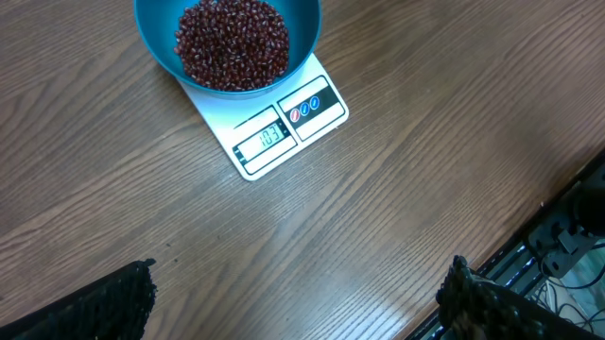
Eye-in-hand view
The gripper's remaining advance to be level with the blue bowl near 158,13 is 263mm.
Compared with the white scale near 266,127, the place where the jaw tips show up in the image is lower.
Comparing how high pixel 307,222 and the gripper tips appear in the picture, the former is higher.
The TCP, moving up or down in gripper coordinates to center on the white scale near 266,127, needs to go 39mm down.
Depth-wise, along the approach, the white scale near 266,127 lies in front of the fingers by 272mm.
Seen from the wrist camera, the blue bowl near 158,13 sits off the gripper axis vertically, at 79mm up.
